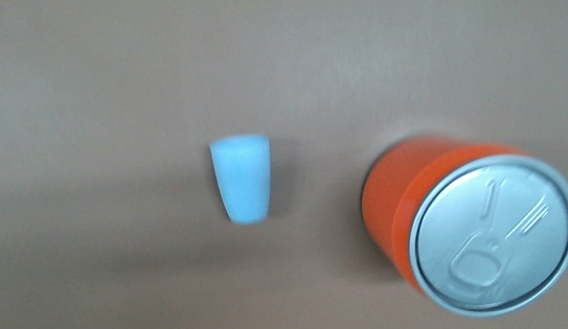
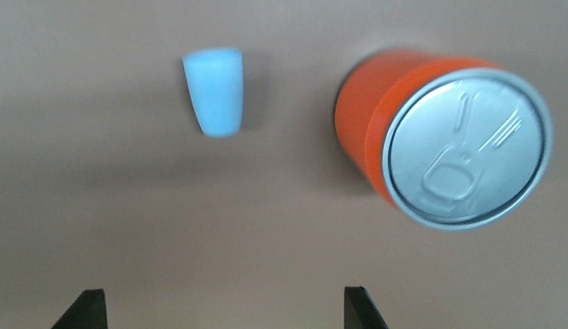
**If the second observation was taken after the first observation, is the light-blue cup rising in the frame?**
yes

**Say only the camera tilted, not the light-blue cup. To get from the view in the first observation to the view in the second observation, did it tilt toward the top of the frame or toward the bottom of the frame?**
toward the bottom of the frame

